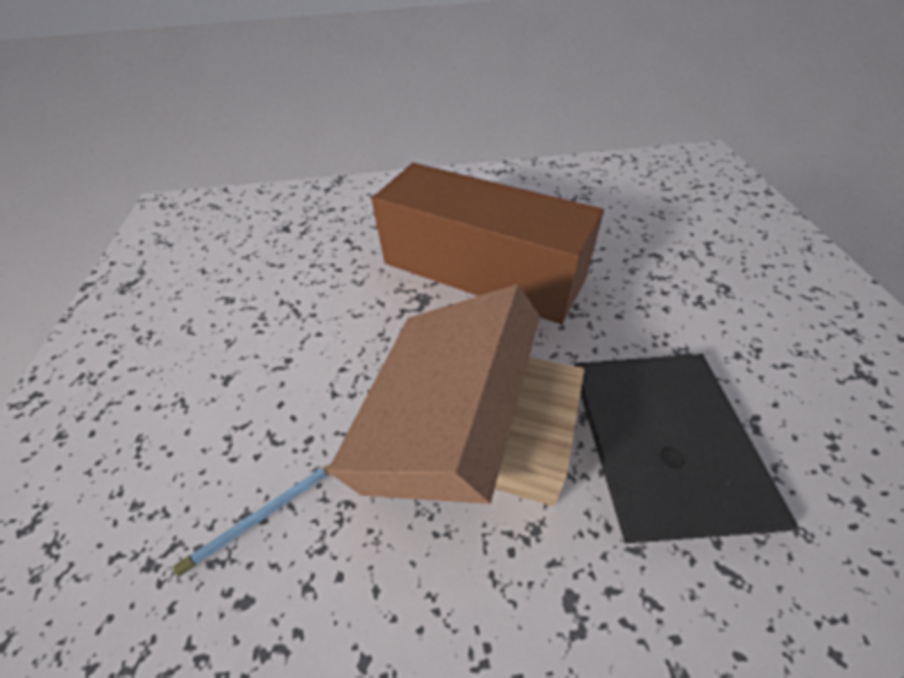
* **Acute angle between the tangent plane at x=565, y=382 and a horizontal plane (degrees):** 0
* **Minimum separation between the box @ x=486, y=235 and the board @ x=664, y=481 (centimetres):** 4.7
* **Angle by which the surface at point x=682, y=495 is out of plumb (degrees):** 90
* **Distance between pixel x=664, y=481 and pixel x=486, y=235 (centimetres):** 21.4
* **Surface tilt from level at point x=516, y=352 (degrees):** 56
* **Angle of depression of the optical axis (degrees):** 50
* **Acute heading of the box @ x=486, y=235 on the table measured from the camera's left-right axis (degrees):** 29
